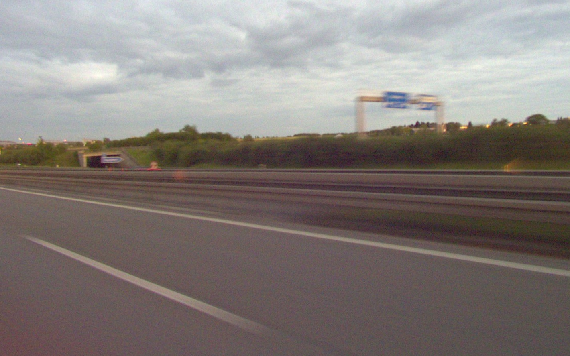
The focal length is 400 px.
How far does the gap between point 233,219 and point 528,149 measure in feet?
96.3

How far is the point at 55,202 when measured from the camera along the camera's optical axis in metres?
18.4

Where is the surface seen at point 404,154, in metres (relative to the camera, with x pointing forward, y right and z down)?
(40.22, 12.19, -2.31)

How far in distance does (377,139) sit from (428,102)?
20.2 m

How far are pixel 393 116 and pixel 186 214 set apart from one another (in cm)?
4893

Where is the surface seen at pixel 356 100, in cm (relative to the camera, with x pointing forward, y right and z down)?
(5475, 999, -1050)

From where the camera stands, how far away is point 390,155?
1643 inches

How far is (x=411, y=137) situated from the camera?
39450 mm

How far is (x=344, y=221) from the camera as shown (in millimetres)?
9765

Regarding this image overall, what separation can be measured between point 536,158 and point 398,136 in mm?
17031

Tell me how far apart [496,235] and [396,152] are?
112ft

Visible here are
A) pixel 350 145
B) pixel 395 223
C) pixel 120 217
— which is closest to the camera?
pixel 395 223

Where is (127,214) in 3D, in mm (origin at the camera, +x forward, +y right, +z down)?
(13021, -5003, 1127)

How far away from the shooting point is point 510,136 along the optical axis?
35151 mm

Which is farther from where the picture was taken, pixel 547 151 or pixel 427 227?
pixel 547 151

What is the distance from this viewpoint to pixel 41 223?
11.5 m

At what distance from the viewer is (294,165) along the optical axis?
5516 cm

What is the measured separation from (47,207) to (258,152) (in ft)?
156

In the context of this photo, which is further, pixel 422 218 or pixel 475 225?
pixel 422 218

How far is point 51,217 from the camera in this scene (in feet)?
42.0

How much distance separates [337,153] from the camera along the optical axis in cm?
4987

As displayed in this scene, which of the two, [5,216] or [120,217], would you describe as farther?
[5,216]

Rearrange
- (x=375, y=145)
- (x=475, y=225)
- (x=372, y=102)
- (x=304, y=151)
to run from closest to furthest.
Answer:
1. (x=475, y=225)
2. (x=375, y=145)
3. (x=304, y=151)
4. (x=372, y=102)
